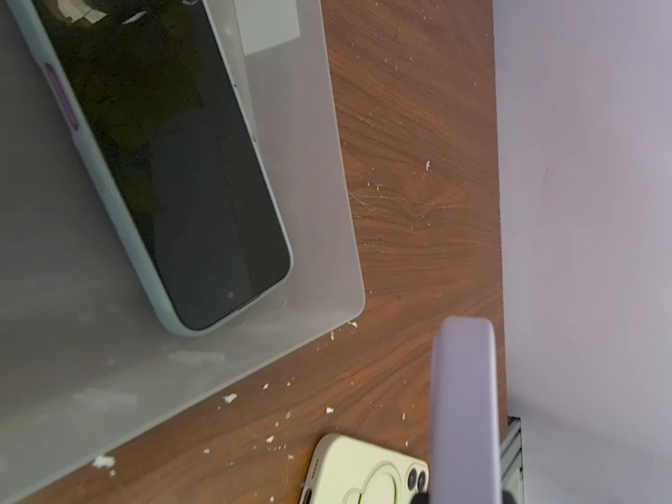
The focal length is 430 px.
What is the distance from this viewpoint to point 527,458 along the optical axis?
2.025 feet

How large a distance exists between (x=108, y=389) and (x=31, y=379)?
1.04 inches

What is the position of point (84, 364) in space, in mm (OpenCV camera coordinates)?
(-93, 41, 199)

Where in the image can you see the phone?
(466, 438)

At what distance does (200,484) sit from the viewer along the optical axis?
235mm

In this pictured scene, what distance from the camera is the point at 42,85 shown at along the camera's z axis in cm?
18.8

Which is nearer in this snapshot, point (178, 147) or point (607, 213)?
point (178, 147)

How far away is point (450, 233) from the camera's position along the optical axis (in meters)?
0.470

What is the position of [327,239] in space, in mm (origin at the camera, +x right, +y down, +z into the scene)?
(-2, -6, 256)

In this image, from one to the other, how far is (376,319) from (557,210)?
15.05 inches

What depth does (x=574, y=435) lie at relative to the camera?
576 mm

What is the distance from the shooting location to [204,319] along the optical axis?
0.737 ft

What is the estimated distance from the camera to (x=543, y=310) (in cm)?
59.4

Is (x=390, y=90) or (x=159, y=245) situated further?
(x=390, y=90)

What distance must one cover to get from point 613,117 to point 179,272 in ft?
1.904

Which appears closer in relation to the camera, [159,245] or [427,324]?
[159,245]

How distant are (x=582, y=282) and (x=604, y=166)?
15.9 centimetres

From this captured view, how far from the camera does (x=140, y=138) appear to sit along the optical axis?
0.202 meters
